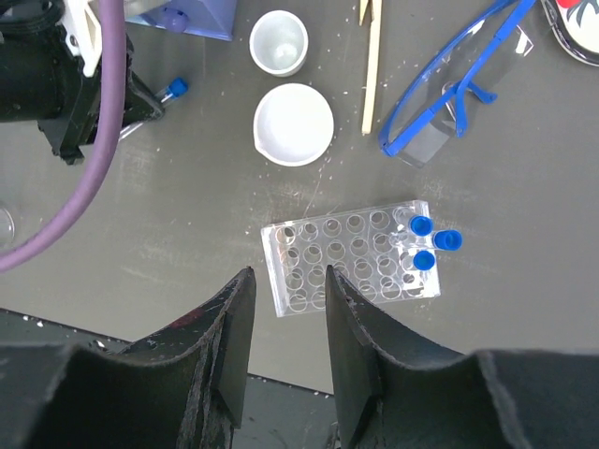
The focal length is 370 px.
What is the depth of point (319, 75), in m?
0.311
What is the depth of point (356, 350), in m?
0.076
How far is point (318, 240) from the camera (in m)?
0.327
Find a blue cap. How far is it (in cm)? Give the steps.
Pixel: (447, 240)
Opposite edges: (433, 240), (461, 240)
Apparent size = 461 - 433 = 28 px
Real size ~ 1.7 cm
Distance from the camera = focal length * real size / apparent size = 370 * 1.7 / 28 = 22.5 cm
